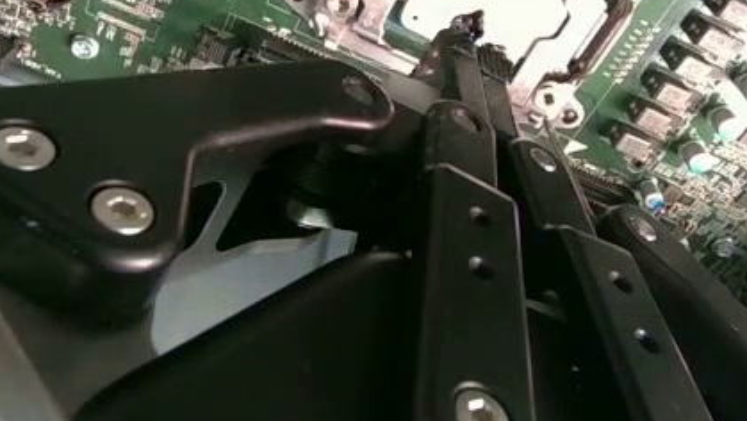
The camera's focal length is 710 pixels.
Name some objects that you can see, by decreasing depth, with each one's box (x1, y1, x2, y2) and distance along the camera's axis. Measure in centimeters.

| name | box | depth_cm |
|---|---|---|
| cylindrical capacitor | [636, 178, 667, 212] | 23.6 |
| cylindrical capacitor | [677, 141, 717, 175] | 22.7 |
| cylindrical capacitor | [708, 105, 747, 141] | 22.0 |

